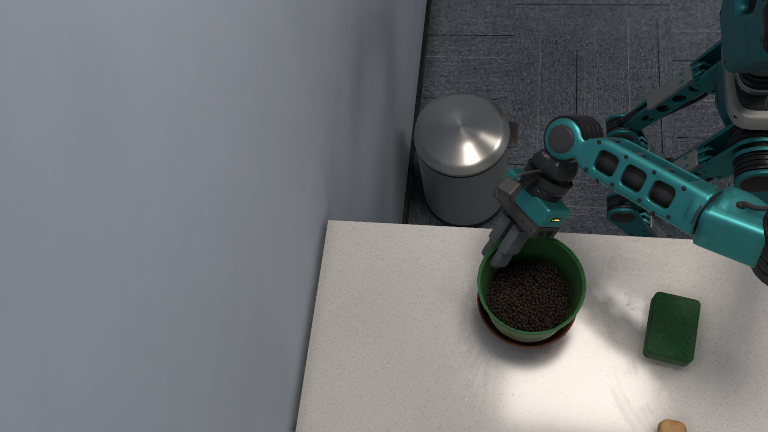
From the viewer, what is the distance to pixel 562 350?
42.75 inches

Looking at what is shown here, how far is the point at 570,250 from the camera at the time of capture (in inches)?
40.72

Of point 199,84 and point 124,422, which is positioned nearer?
point 124,422

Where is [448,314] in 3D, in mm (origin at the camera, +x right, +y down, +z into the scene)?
(100, 153, 1131)

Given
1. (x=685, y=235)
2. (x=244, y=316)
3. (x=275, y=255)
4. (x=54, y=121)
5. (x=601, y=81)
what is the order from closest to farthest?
(x=54, y=121) → (x=244, y=316) → (x=275, y=255) → (x=685, y=235) → (x=601, y=81)

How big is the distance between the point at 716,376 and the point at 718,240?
31.2 cm

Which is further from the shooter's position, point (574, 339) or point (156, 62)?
point (574, 339)

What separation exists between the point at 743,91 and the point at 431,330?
0.731 metres

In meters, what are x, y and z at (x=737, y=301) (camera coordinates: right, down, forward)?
(0.525, 0.127, 1.082)

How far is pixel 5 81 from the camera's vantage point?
0.432 metres

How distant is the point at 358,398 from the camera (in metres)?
1.096

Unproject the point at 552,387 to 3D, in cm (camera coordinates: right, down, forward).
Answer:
(24.7, 25.1, 106.6)

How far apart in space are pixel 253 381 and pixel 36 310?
1.504ft

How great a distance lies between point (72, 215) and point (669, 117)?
206.0 cm

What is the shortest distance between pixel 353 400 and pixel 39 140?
0.731 metres

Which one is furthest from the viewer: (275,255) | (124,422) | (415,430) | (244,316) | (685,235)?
(685,235)

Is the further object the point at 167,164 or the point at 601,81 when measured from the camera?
the point at 601,81

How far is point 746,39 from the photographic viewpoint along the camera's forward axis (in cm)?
112.8

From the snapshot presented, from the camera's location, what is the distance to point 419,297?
114.8cm

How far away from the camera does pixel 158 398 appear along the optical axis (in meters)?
0.650

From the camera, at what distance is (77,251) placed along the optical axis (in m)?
0.514

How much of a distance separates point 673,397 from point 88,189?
2.813 ft

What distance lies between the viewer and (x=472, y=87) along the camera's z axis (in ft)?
7.747
